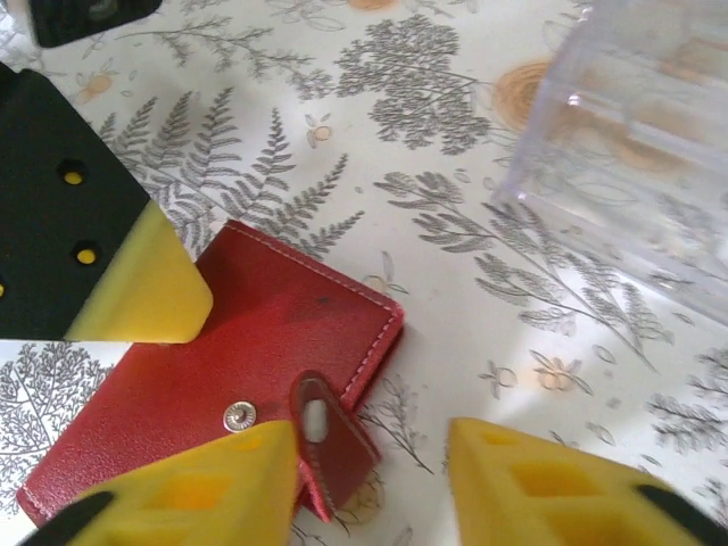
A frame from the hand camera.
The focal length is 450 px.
[INFO] closer one (the stud near (238, 416), the point at (57, 380)): The stud near (238, 416).
[INFO] camera-to-point at (498, 516) distance: 6.2 centimeters.
[INFO] the point at (513, 167) depth (from camera): 16.6 centimeters.
[INFO] depth diff the point at (461, 66) - the point at (481, 205): 2.9 centimeters.
[INFO] the point at (80, 387) depth from viewpoint: 15.6 centimeters.
